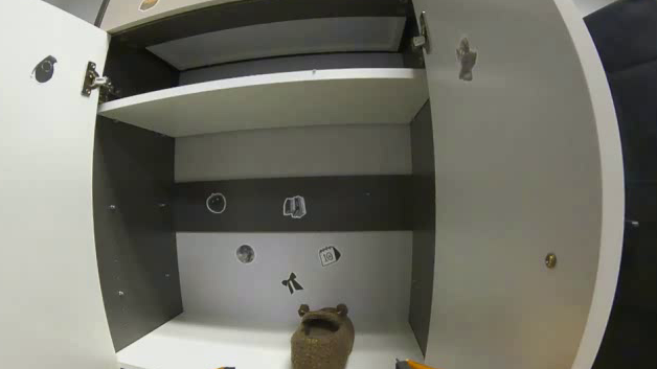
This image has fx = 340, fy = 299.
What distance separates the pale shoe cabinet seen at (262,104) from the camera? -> ~49.1 centimeters
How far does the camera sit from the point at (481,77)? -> ~22.7 centimeters
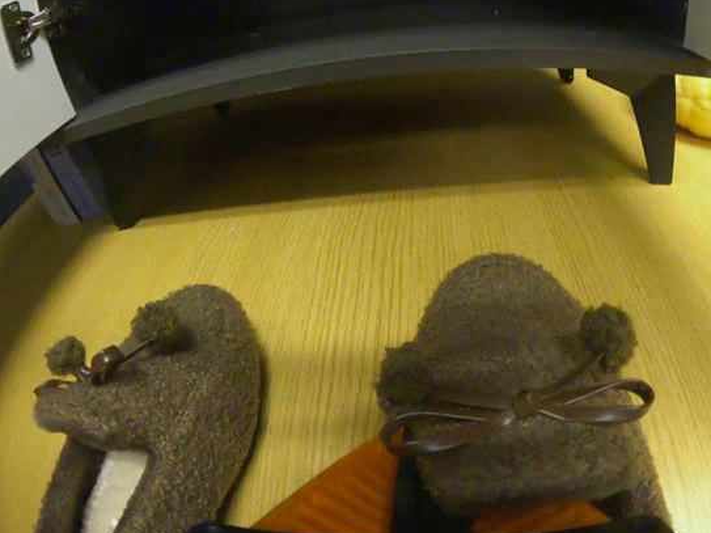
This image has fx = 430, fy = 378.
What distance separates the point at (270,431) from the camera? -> ~18.9 centimeters
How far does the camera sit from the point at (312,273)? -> ~26.4 centimeters
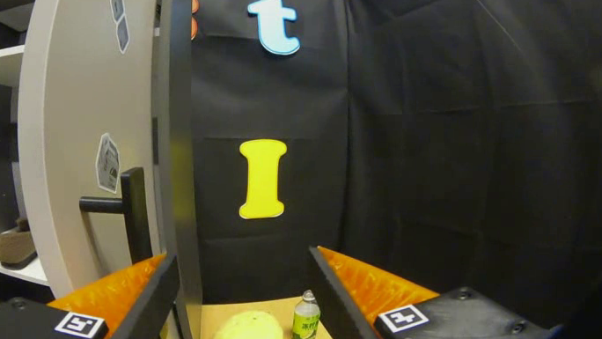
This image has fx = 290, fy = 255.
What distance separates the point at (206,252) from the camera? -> ~97.0 centimeters
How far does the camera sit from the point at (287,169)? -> ~106.0 centimeters
